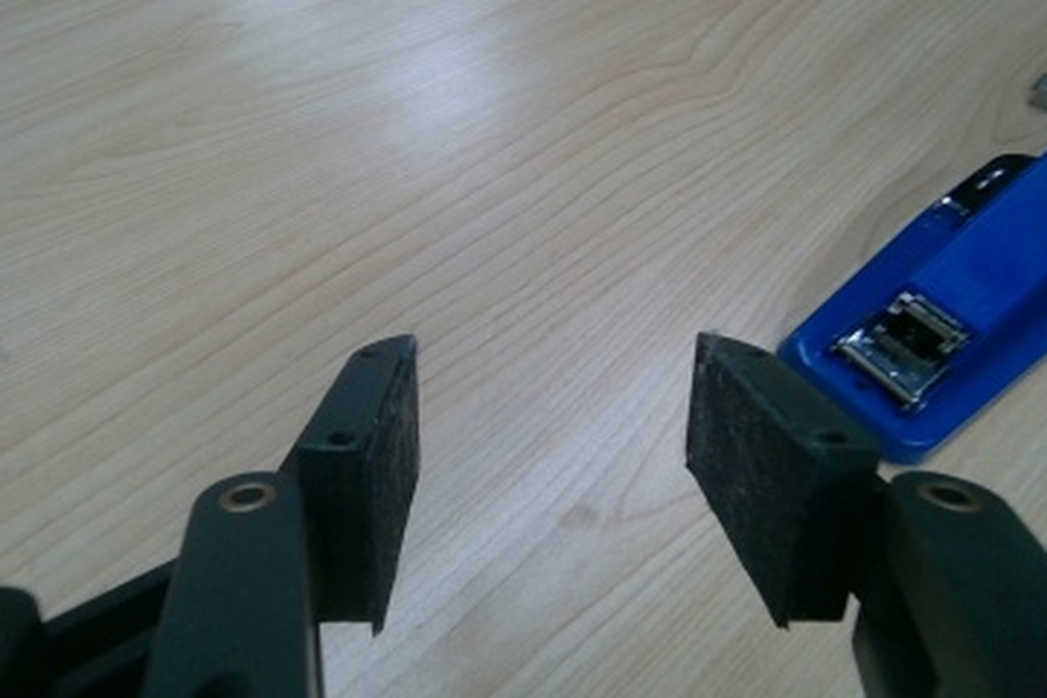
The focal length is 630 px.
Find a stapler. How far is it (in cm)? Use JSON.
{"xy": [1001, 274], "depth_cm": 16.2}
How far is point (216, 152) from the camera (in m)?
0.252
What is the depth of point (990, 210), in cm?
16.8
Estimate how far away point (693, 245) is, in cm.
22.2
